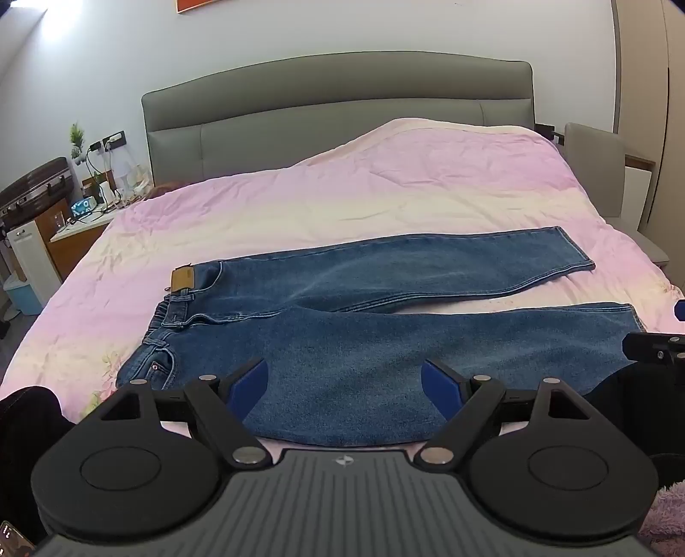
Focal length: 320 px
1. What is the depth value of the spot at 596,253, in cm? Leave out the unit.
58
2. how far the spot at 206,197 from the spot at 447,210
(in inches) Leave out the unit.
29
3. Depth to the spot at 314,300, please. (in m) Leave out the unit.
0.50
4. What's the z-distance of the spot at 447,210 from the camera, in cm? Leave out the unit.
76
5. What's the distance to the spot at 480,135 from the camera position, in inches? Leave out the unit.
41
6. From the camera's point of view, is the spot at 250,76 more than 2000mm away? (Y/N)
N.
